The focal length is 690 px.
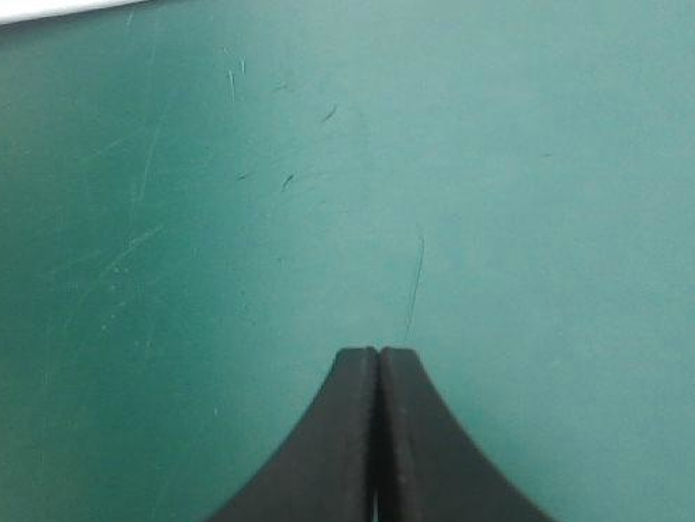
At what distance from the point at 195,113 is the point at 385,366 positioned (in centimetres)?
20.5

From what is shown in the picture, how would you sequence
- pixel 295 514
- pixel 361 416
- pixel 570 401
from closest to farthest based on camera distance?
pixel 295 514
pixel 361 416
pixel 570 401

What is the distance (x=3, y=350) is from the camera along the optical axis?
0.904ft

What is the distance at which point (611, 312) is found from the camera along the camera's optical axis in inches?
9.78

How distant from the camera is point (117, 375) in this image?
26.7 cm

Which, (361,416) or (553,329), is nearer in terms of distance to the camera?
(361,416)

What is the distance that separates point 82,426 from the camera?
26.5cm

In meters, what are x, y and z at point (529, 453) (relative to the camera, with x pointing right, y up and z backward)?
(0.062, -0.066, -0.242)

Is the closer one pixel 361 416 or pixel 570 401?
pixel 361 416

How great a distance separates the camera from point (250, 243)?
27.2 centimetres

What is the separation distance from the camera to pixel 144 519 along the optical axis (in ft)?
0.837

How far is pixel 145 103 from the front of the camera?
0.954 feet

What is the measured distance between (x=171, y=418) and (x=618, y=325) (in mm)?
164

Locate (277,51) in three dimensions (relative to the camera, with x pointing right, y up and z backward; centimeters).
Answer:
(-3.0, 8.8, -28.9)

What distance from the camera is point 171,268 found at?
273 mm

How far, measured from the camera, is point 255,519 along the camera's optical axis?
2.83 inches

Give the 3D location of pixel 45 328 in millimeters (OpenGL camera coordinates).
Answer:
(-116, -25, -275)

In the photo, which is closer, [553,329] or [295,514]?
[295,514]

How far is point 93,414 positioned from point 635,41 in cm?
25.1

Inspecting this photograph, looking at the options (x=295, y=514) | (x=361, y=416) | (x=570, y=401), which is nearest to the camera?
(x=295, y=514)

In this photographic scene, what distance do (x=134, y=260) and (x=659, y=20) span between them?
0.746 feet

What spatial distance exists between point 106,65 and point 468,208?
165 millimetres
